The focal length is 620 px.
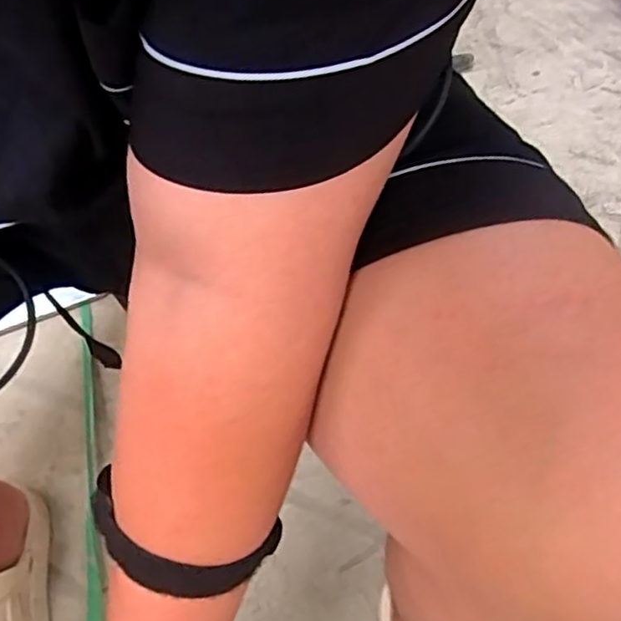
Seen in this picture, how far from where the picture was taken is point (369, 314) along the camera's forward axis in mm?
240

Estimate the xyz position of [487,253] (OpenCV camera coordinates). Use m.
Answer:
(0.066, -0.021, 0.220)

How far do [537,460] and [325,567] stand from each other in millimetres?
548

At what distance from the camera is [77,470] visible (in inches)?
29.80

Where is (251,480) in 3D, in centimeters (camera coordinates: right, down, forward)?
(-2.2, 6.9, 25.9)

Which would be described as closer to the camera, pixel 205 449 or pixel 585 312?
pixel 585 312

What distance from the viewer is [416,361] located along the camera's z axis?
219mm

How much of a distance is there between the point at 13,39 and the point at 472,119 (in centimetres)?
20.3

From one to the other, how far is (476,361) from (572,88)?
961 mm

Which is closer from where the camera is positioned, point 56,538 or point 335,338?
point 335,338

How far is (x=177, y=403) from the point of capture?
0.241 meters

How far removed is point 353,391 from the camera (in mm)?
239

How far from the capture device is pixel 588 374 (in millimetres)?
188

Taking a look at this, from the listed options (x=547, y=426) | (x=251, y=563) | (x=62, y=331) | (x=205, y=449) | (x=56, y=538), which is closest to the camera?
(x=547, y=426)

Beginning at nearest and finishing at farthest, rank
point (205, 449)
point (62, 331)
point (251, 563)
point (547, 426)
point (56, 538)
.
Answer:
point (547, 426) < point (205, 449) < point (251, 563) < point (56, 538) < point (62, 331)

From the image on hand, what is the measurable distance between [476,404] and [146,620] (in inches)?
7.57

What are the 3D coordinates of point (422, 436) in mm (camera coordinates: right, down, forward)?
(40, 44, 211)

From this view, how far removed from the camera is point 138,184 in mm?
241

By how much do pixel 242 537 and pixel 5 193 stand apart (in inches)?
6.89

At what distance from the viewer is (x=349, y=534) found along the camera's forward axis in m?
0.684

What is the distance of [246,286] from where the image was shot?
221 mm

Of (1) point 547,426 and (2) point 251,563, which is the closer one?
(1) point 547,426

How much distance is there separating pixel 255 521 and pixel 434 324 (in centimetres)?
12.3
